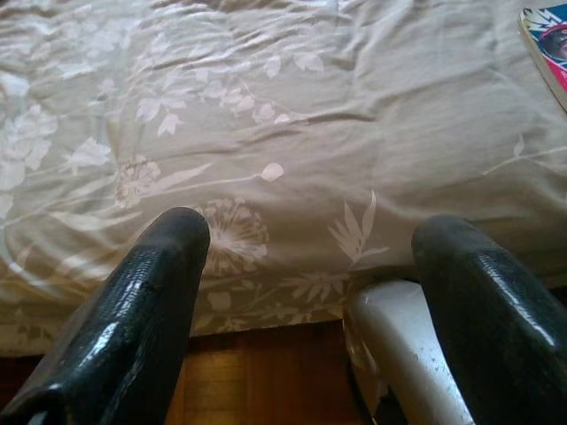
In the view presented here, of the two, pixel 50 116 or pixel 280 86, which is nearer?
pixel 280 86

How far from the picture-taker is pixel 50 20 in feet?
1.619

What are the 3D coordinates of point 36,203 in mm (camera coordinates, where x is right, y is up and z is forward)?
(-252, 8, 361)

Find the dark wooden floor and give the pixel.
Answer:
[267,381]

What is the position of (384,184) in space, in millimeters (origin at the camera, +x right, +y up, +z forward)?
(85, 22, 301)

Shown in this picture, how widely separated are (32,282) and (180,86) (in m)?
0.251

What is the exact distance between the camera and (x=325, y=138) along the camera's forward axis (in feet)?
1.069

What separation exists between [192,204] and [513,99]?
298mm

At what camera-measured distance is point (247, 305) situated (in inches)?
15.04

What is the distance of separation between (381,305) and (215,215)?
0.526 ft

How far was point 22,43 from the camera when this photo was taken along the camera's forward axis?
47.9 centimetres

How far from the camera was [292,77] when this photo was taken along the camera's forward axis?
0.366 m

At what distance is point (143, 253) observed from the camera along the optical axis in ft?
0.232

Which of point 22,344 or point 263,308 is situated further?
point 22,344

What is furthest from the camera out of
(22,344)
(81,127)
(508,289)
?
(22,344)

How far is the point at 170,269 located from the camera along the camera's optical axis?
71 mm

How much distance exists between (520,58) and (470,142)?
10.4 centimetres

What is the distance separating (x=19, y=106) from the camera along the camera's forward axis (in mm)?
427
